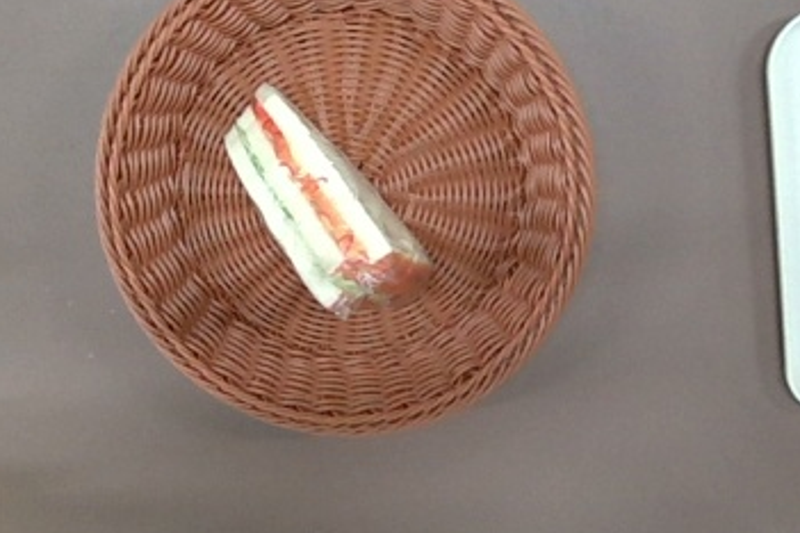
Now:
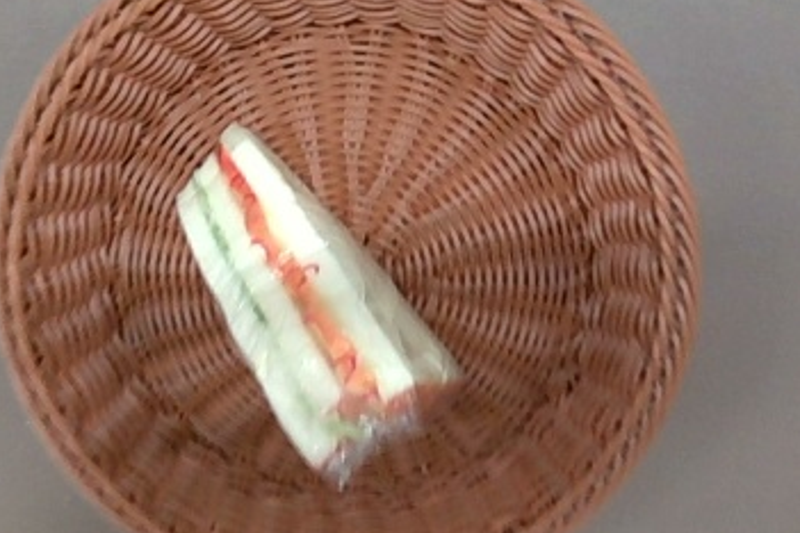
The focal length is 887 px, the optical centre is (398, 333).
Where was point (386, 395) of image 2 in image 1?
[374, 258]
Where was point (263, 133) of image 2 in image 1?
[285, 89]
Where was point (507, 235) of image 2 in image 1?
[461, 161]
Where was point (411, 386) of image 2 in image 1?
[390, 253]
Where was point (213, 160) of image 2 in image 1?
[249, 110]
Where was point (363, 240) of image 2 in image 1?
[358, 165]
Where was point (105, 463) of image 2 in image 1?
[177, 330]
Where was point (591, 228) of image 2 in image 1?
[523, 155]
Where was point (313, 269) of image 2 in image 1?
[323, 181]
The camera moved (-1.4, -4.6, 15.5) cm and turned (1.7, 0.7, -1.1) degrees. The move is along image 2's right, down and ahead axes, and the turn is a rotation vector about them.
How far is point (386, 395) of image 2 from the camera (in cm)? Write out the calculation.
Same point in image 1: (374, 258)
Lens distortion: small
Without the rotation = (374, 258) rotated by (-1.7, -0.7, 1.1) degrees = (364, 284)
Shift in y = 284 − 395 = -111 px
Pixels from centre = 284 − 333 = -49 px
Depth = (focal length × move down − pixels from centre × move ahead) / shift = (887 × (-4.6) − (-49) × 15.5) / (-111) = (-4080.2 − (-759.5)) / (-111) = -3320.7 / (-111) = 29.9 cm
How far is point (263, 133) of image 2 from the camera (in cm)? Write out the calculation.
Same point in image 1: (285, 89)
Lens distortion: small
Without the rotation = (285, 89) rotated by (-1.7, -0.7, 1.1) degrees = (279, 115)
Shift in y = 115 − 133 = -18 px
Pixels from centre = 115 − 333 = -218 px
Depth = (focal length × move down − pixels from centre × move ahead) / shift = (887 × (-4.6) − (-218) × 15.5) / (-18) = (-4080.2 − (-3379)) / (-18) = -701.2 / (-18) = 39.0 cm
